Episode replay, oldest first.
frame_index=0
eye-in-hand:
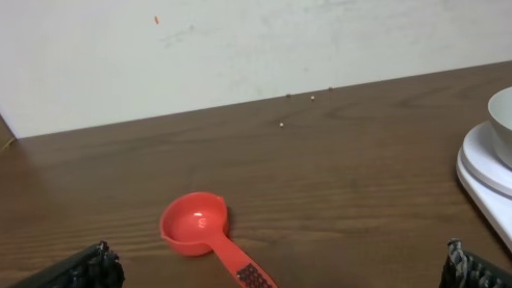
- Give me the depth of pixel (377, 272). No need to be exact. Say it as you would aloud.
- twenty-seven centimetres
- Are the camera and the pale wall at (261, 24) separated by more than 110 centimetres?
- no
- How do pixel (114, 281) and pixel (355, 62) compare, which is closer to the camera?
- pixel (114, 281)
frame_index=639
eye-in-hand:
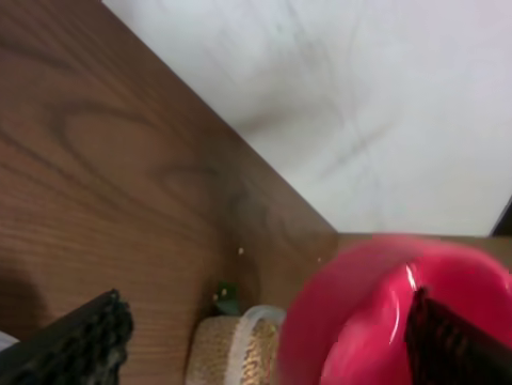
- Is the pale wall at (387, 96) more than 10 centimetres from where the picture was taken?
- yes
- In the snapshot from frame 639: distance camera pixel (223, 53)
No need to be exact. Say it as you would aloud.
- thirty-two centimetres
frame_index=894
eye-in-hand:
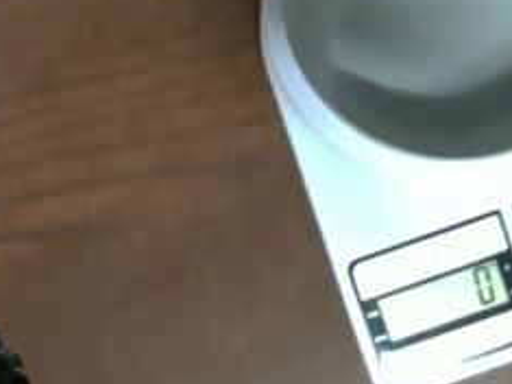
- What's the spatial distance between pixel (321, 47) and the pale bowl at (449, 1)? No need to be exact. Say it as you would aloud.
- six centimetres
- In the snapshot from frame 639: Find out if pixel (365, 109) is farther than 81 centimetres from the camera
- no
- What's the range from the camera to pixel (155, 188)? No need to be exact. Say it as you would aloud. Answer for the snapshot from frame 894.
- thirty-three centimetres
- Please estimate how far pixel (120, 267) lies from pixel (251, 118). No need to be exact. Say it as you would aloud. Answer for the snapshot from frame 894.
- nine centimetres
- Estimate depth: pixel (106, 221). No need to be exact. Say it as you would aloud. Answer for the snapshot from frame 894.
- thirty-four centimetres
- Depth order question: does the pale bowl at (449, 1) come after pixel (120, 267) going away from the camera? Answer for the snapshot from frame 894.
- no
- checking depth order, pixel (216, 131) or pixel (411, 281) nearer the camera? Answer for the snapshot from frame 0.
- pixel (411, 281)
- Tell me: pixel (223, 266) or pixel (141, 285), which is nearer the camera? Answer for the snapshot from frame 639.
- pixel (141, 285)
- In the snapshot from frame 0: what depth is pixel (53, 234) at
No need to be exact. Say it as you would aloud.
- forty centimetres
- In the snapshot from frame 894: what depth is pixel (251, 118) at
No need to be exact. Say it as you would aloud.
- thirty-three centimetres
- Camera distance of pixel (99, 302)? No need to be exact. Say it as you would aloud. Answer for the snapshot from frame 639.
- nine centimetres
